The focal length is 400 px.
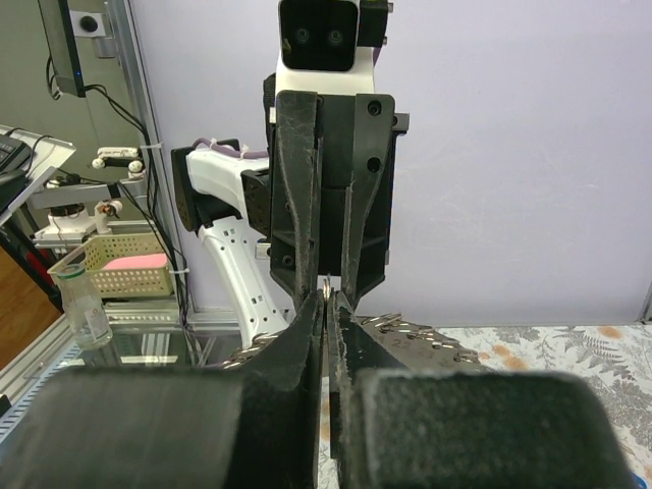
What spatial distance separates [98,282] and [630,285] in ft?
3.968

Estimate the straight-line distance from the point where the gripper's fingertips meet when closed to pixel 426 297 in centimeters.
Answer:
75.9

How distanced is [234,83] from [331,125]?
21.45 inches

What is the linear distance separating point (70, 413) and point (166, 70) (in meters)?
0.772

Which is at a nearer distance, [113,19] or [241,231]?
[241,231]

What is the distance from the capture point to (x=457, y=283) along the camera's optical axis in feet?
2.805

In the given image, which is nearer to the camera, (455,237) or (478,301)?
(455,237)

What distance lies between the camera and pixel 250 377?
0.035 metres

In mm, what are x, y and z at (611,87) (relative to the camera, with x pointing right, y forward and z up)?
(487, 680, 280)

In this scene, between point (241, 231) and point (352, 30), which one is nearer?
point (352, 30)

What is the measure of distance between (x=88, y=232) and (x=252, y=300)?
100.4 centimetres

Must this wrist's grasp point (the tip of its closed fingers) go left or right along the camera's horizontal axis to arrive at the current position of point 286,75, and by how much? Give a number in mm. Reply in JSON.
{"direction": "left", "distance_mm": 24}

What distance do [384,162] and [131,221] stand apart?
132.6 centimetres

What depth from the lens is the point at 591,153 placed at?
728 millimetres

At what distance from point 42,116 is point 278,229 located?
8.220 feet

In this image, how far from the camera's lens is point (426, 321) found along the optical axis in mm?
883

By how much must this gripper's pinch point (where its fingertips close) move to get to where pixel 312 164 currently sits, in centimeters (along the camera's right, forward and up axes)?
(-0.8, 4.8, 6.0)

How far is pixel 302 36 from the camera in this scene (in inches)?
8.35

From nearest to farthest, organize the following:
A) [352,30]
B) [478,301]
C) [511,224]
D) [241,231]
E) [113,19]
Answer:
[352,30] < [241,231] < [113,19] < [511,224] < [478,301]

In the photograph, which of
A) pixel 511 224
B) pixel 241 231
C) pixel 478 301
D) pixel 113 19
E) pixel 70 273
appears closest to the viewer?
pixel 241 231

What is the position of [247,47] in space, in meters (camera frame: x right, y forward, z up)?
(-0.138, 0.664, 0.338)

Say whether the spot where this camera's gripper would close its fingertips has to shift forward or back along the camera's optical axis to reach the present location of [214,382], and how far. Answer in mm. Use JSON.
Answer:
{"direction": "back", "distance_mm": 116}

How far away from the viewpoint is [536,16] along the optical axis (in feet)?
2.095

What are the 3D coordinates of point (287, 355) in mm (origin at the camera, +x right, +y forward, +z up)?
(-9, 86, -23)

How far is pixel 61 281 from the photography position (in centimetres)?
73.0

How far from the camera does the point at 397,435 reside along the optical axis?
0.031 m

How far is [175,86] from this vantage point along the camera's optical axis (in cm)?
69.4
